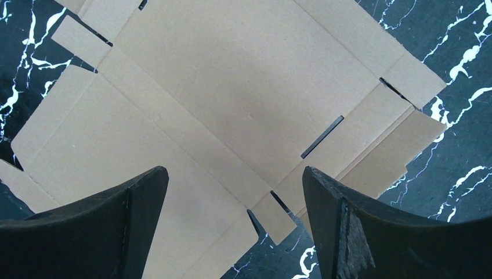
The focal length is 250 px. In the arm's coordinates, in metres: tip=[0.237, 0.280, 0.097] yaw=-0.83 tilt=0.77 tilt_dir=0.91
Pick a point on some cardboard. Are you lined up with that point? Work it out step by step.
Cardboard: at (230, 78)
Where the gripper would land if lowered straight down: (250, 150)
Gap right in the picture: about -0.018 m
Gap up in the picture: about 0.064 m
Picture right, in the arm's axes = (cos(yaw), sin(yaw)) = (cos(-0.83), sin(-0.83)) = (0.675, -0.738)
Picture up, in the arm's axes = (-sin(yaw), cos(yaw)) = (0.738, 0.675)
Move = gap right * picture right + gap up * picture up = -0.018 * (0.675, -0.738) + 0.064 * (0.738, 0.675) = (0.035, 0.056) m
New position = tip + move = (0.237, 0.280) + (0.035, 0.056) = (0.272, 0.336) m
Distance to move = sqrt(0.035^2 + 0.056^2) = 0.066 m
Lined up (within 0.02 m)? 0.066 >= 0.02, so no
